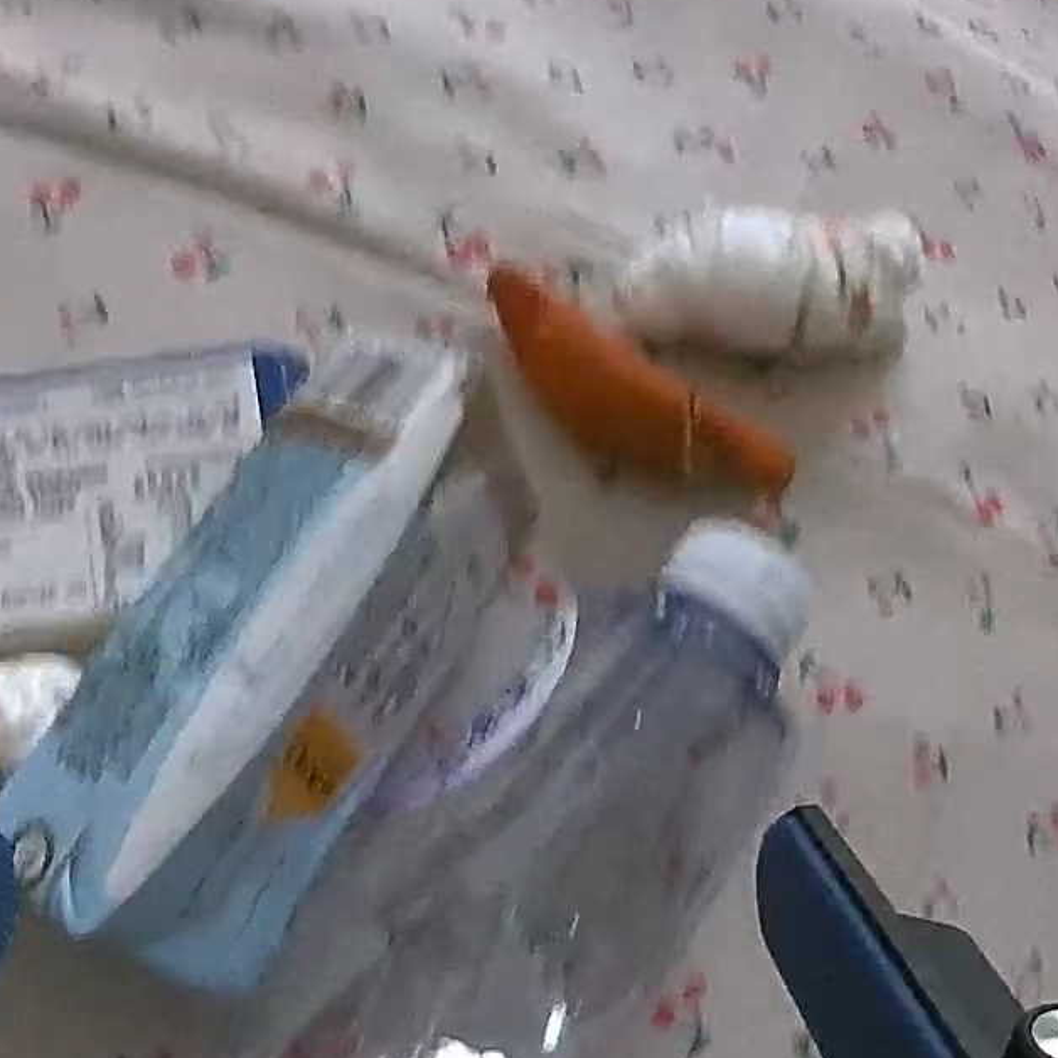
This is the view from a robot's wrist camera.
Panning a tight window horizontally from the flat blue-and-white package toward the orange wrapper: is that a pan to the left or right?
Right.
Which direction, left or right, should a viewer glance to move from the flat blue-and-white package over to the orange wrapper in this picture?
Right.
